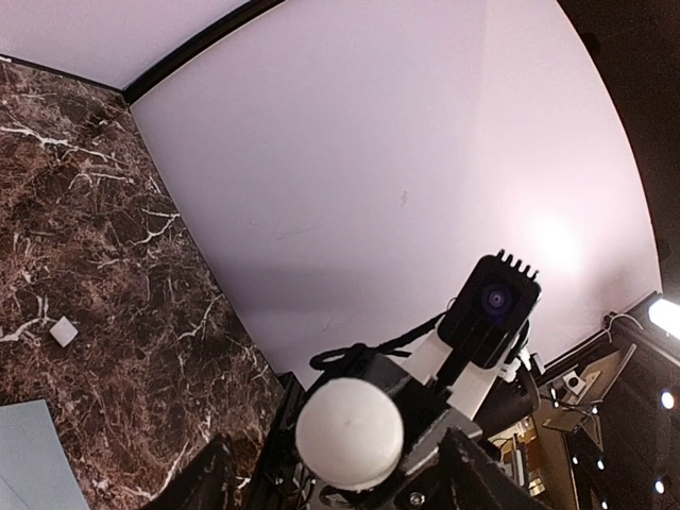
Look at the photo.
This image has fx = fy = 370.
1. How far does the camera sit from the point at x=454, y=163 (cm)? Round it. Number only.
67
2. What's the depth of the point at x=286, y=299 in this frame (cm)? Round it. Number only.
75
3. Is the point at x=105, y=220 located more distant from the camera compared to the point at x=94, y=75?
No.
